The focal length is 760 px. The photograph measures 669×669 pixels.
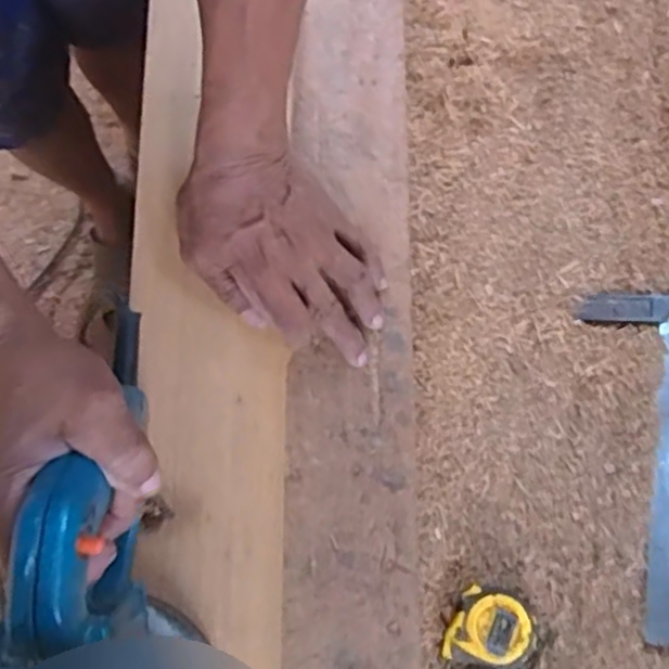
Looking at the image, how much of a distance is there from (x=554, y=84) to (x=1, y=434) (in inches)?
25.21

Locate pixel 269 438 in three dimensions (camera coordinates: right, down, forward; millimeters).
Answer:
(-42, 68, 509)

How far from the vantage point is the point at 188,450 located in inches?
19.88

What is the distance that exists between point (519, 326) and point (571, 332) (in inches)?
1.95

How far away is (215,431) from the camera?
1.665 ft

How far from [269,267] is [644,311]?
0.394 m

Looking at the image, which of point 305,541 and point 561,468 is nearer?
point 305,541

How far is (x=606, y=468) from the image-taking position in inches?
26.31

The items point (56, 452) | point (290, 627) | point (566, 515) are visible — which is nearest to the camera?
point (56, 452)

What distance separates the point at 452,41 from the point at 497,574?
501 mm

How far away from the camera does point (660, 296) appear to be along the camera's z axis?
0.696m

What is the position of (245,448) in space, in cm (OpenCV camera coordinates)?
(-5.8, 7.4, 50.6)

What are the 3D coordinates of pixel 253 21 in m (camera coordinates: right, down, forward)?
(-0.045, -0.175, 0.424)

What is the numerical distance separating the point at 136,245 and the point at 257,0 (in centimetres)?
18.7

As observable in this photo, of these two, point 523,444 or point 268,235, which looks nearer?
point 268,235

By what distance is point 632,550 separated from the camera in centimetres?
64.0

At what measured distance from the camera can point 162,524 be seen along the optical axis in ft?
1.617

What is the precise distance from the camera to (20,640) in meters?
0.362

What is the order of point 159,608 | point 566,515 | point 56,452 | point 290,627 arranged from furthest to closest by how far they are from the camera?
point 566,515
point 290,627
point 159,608
point 56,452

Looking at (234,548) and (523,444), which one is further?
(523,444)

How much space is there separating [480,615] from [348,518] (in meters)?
0.184

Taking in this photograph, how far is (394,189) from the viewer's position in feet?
1.900

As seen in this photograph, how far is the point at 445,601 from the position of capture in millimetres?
662
